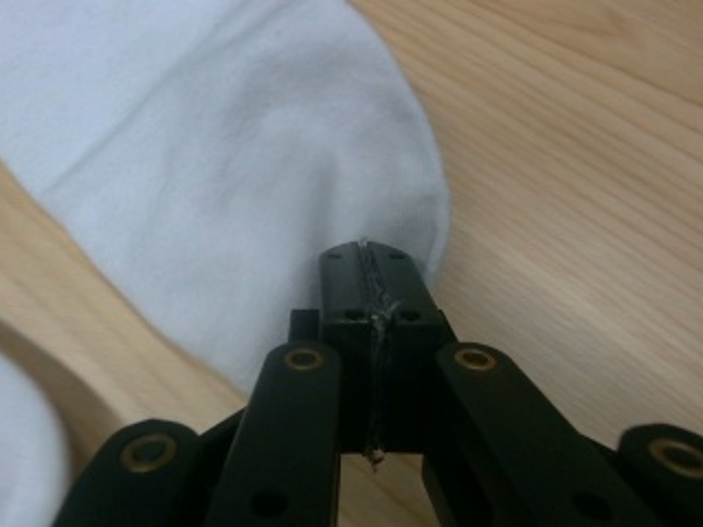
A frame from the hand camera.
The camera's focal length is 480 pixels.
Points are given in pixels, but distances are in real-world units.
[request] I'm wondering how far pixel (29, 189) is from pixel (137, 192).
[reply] About 2.8cm
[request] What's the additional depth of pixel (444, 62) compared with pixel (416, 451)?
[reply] About 4.9cm
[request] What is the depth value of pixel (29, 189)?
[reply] About 11.6cm
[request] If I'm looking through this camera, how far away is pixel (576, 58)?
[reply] About 13.3cm
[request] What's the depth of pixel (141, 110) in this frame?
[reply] About 12.2cm
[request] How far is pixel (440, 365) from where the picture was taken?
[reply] About 7.2cm
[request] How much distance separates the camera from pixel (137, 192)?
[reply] About 11.8cm
